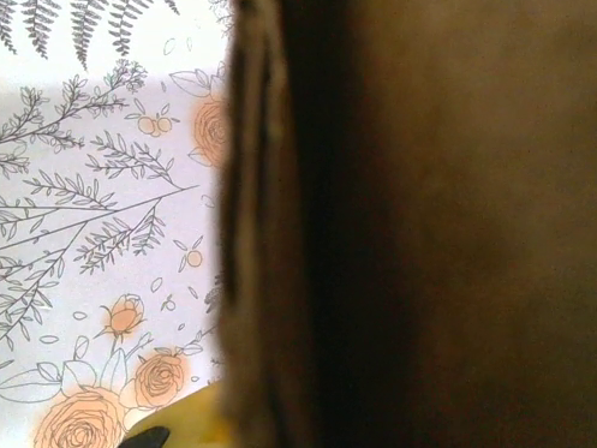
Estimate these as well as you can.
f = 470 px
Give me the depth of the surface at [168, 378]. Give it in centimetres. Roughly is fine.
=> about 25 cm
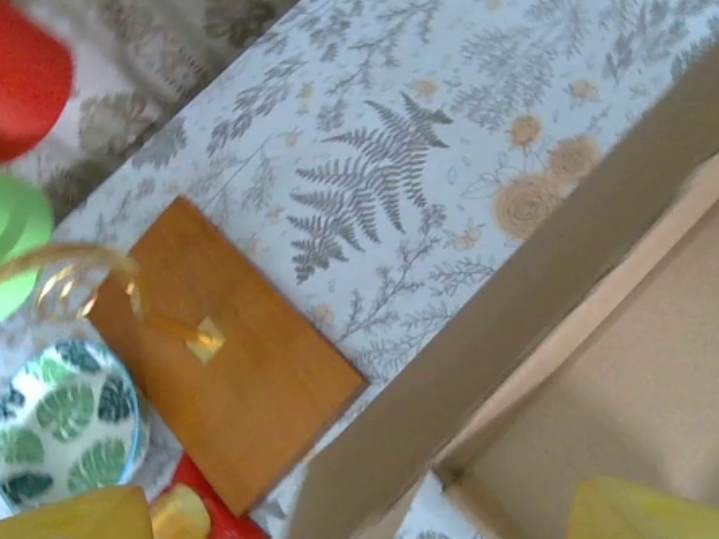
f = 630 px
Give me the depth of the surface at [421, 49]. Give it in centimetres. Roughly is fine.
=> about 47 cm
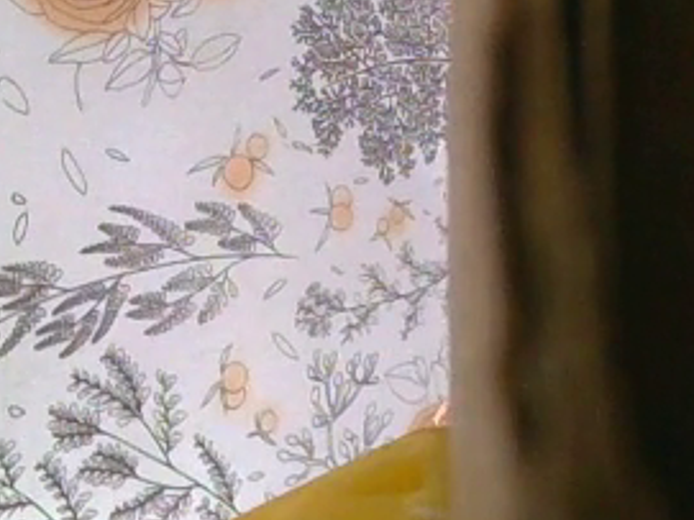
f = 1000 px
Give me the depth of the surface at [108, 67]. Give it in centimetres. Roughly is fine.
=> about 27 cm
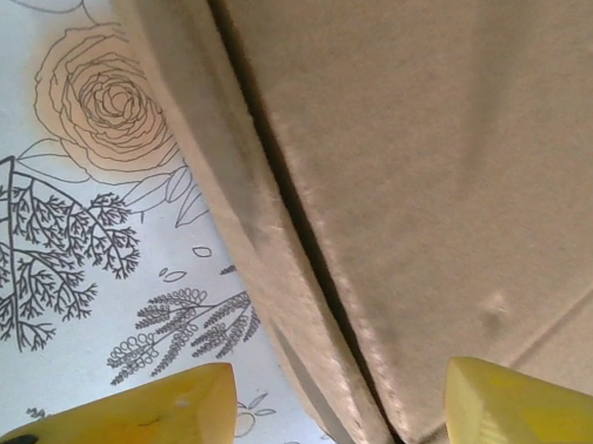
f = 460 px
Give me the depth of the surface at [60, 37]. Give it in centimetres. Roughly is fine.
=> about 12 cm
